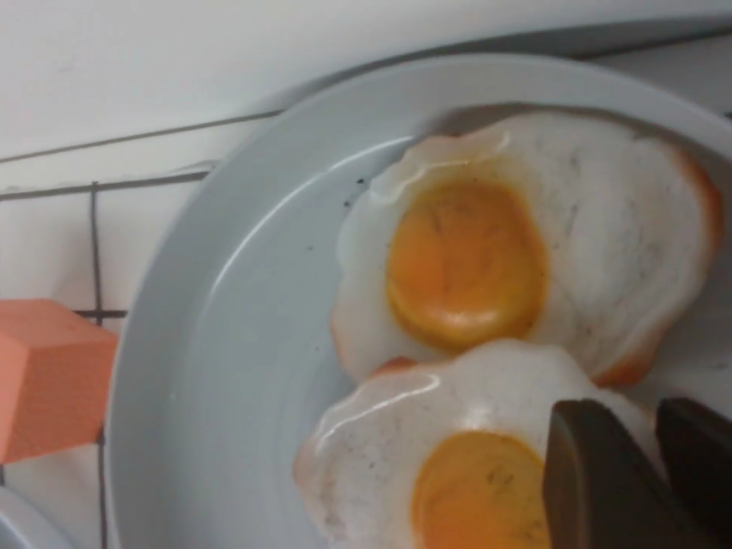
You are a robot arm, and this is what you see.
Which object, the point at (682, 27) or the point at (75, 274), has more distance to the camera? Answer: The point at (75, 274)
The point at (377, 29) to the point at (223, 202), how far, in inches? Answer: 2.5 inches
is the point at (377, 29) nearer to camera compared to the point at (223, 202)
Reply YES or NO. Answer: YES
